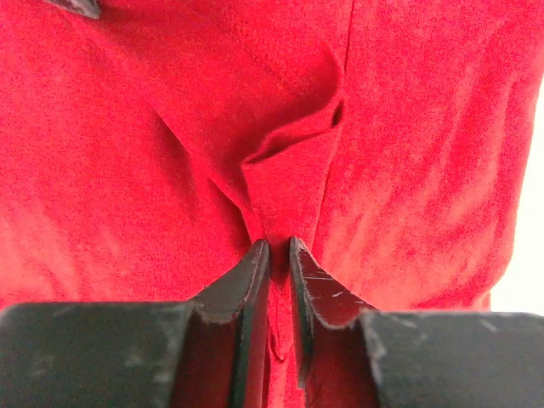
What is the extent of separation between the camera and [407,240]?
0.170 metres

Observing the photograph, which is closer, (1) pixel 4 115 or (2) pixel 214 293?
(2) pixel 214 293

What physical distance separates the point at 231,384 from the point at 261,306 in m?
0.037

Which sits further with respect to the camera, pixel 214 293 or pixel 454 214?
pixel 454 214

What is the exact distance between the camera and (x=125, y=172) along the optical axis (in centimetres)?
16.0

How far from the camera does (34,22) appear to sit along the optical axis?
0.142 m

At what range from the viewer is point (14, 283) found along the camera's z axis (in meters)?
0.176

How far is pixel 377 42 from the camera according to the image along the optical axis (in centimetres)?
14.3

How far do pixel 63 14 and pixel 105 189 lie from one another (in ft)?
0.255

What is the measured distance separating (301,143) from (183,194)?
6.3cm

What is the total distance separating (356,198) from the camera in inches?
6.34

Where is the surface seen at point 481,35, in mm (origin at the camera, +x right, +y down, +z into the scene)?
(89, -73, 142)

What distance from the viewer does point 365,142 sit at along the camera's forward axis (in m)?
0.155

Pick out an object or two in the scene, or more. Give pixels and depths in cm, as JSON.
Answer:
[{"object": "dark red t-shirt", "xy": [280, 170], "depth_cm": 14.8}]

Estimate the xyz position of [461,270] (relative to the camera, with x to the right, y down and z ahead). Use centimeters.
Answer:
(9.7, 3.5, 17.2)

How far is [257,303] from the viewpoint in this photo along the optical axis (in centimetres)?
8.9

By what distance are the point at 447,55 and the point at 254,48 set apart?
0.085m
